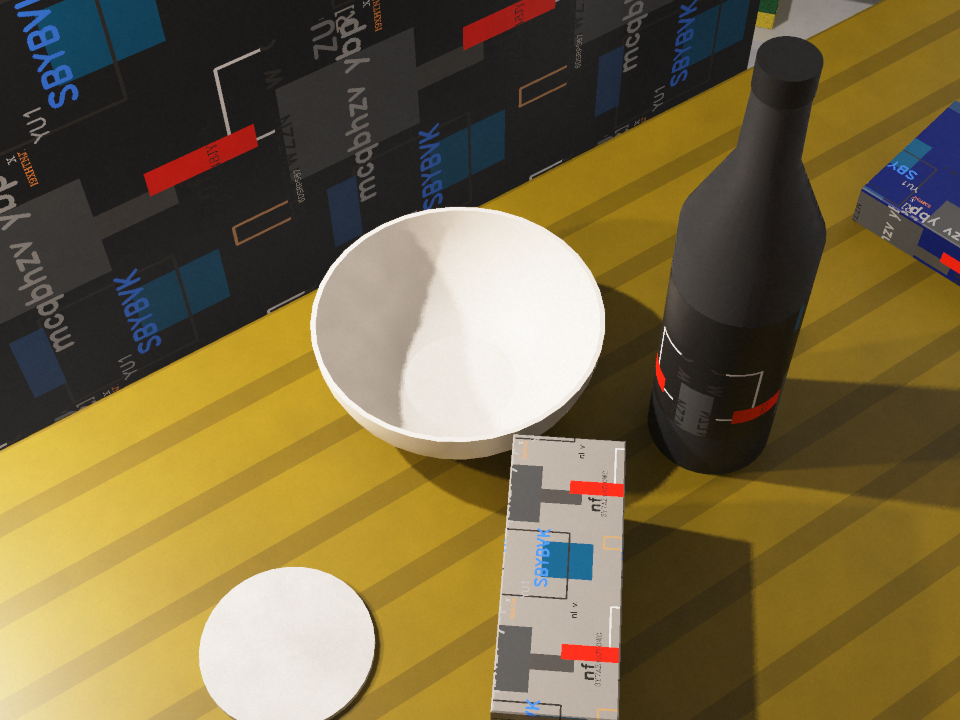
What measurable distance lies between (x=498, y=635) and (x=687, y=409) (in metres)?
0.189

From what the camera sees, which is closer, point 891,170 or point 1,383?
point 891,170

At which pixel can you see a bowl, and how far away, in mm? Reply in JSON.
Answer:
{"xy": [457, 331], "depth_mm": 909}

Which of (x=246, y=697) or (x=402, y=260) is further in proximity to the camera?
(x=402, y=260)

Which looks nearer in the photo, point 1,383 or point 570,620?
point 570,620

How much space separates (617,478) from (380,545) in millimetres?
159

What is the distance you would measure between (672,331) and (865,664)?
215 mm

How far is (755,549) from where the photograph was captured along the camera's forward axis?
2.689 ft

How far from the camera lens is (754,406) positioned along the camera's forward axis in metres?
0.793

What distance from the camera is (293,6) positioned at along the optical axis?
1.092 metres

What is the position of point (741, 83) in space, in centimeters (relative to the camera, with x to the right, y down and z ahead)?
(19.7, -20.8, 104.8)

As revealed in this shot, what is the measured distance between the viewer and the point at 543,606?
2.318 feet

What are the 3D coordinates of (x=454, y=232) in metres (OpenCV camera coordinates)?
(-0.016, -0.082, 0.896)

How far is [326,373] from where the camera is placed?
2.661ft

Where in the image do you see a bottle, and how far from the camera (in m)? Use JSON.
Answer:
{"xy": [741, 277], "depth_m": 0.698}

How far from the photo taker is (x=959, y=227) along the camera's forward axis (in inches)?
36.16

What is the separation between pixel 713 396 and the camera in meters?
0.783

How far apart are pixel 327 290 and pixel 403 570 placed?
178mm

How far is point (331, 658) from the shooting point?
0.778m
